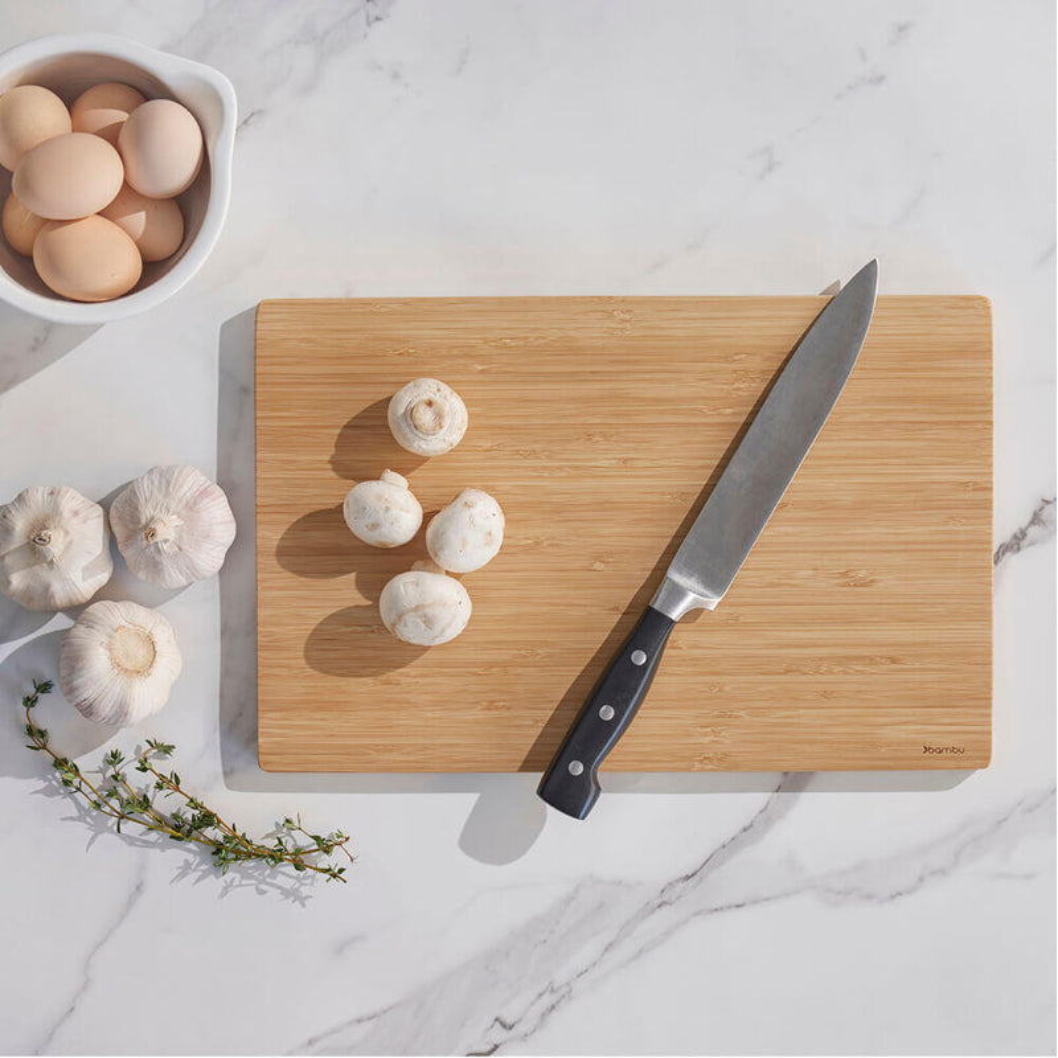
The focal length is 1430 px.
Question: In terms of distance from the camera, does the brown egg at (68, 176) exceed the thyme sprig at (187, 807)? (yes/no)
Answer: no

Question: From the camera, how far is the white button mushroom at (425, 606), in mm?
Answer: 738 mm

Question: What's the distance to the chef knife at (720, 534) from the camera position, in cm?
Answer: 77.0 cm

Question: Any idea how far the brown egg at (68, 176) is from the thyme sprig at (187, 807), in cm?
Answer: 34.6 cm

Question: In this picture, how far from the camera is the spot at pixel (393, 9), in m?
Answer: 0.793 m

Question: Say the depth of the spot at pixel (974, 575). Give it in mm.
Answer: 784 mm

